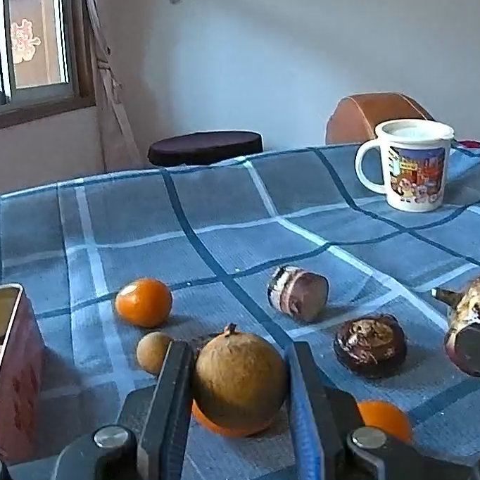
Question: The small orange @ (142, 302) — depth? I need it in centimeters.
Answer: 29.1

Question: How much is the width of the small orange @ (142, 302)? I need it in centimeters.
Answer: 3.7

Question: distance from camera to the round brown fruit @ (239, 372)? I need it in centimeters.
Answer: 10.1

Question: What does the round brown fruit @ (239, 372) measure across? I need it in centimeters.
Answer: 2.4

